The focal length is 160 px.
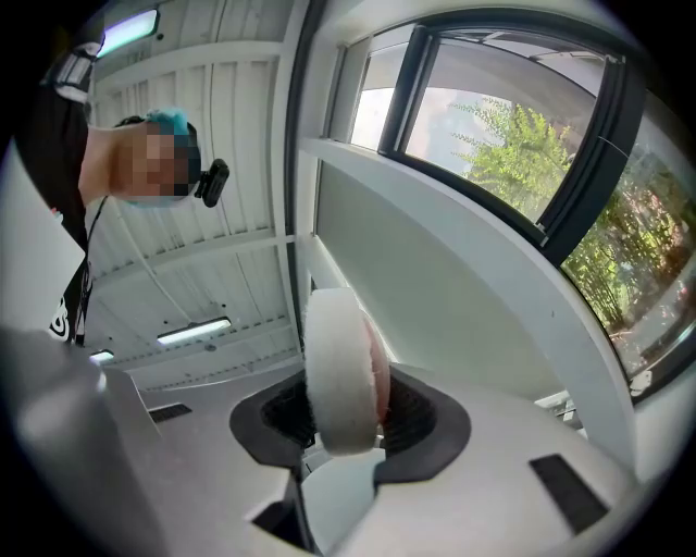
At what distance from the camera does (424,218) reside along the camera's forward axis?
1.310ft

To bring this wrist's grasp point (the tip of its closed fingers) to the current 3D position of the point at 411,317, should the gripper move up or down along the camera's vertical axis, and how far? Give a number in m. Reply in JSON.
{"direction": "down", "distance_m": 0.154}

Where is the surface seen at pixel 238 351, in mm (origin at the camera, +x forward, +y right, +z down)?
(3626, -2854, 1940)

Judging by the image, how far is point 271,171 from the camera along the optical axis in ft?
4.153

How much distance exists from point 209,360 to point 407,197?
5329mm

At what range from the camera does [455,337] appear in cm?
60.6

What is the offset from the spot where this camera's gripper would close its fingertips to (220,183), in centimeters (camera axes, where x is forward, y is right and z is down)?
(14.9, -25.2, -24.5)

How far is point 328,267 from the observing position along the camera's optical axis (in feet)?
4.951

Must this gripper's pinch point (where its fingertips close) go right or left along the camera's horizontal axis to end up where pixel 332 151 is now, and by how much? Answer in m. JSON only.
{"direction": "left", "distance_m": 0.071}

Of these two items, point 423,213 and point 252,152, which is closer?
point 423,213

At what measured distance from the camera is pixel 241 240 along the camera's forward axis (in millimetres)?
1732

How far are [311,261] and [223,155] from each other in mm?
1384

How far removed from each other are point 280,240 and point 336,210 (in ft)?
3.121

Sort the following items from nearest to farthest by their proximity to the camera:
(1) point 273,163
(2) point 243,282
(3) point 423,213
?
(3) point 423,213, (1) point 273,163, (2) point 243,282

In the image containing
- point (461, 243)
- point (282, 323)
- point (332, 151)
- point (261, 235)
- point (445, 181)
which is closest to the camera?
point (461, 243)

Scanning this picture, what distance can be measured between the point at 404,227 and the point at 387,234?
12.0 cm

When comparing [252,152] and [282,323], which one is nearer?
[252,152]

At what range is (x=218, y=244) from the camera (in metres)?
1.641

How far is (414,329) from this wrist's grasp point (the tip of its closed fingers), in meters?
0.831

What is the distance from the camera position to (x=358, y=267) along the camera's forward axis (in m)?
1.181

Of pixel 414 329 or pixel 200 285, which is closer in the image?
pixel 414 329

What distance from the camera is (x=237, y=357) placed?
12.434 ft

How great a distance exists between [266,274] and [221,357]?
10.179 feet

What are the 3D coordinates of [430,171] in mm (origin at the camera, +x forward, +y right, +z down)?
(546, 328, -425)

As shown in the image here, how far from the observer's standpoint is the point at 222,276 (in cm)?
208.1

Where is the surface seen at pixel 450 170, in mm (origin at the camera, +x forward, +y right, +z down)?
(501, 395, -413)

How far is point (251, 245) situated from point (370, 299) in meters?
1.549
